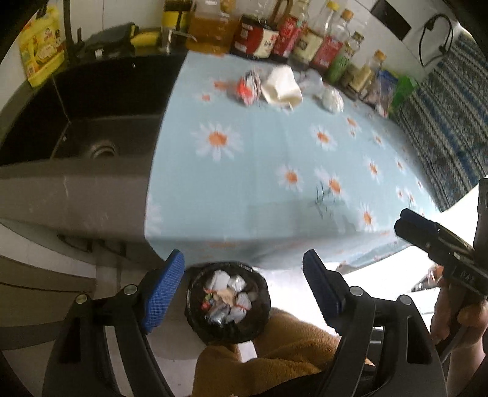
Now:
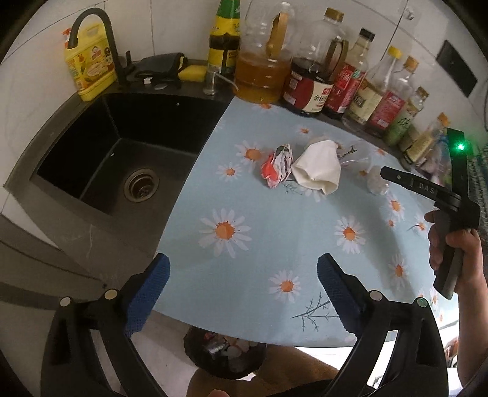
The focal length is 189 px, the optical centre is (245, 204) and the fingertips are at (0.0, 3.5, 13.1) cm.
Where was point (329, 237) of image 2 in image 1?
[308, 139]
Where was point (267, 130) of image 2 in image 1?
[228, 69]
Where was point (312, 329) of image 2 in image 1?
[328, 217]
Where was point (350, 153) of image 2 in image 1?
[304, 79]
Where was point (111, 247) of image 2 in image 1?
[95, 187]
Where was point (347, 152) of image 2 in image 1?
[301, 78]
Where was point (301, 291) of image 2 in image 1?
[305, 181]
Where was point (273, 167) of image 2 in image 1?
[246, 86]
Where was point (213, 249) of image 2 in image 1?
[211, 154]
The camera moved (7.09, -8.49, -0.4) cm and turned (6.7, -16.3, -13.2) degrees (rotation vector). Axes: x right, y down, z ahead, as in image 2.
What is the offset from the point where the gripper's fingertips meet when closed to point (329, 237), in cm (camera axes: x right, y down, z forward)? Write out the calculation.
In image 1: (308, 139)
Lens distortion: too large to triangulate
Depth: about 24.4 cm
Right of the camera: about 11.8 cm
Down from the camera: about 4.7 cm
From the fingertips = (right, down, depth) - fingertips = (11.8, 4.7, 24.4) - (0.0, 3.5, 13.1) = (11.8, 1.2, 11.3) cm
Would closing now pinch that exact spot? no
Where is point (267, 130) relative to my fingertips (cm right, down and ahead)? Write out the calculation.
In image 1: (228, 69)
Lens distortion: large, but it has little effect on this depth
Corrected for the turn = (228, 69) rotated by (-6.7, 16.3, 13.2) degrees = (309, 101)
Disparity in x = 309 - 267 = 42 px
Pixels from centre = 309 - 245 = 64 px
Depth = (focal length * move right - pixels from centre * move ahead) / disparity = (189 * 7.09 - 64 * (-0.4)) / 42 = (1340.01 - (-25.6)) / 42 = 1365.61 / 42 = 32.5 cm
Right of the camera: about 4.2 cm
Down from the camera: about -13.6 cm
From the fingertips = (right, down, depth) - fingertips = (4.2, -13.6, 32.5) - (0.0, 3.5, 13.1) = (4.2, -17.1, 19.4) cm
Would closing now pinch that exact spot? no
